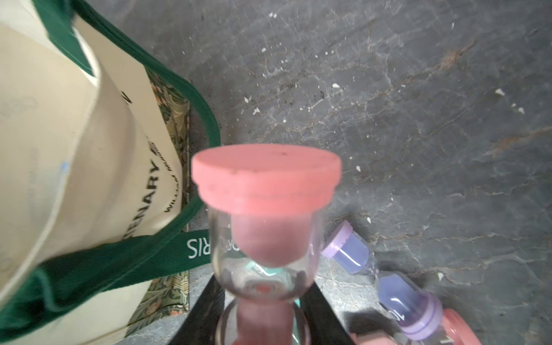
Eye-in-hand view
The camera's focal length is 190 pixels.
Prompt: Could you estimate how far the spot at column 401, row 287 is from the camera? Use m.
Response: 0.183 m.

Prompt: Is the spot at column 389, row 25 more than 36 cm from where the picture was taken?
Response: No.

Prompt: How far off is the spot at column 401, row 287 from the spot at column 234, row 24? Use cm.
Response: 39.8 cm.

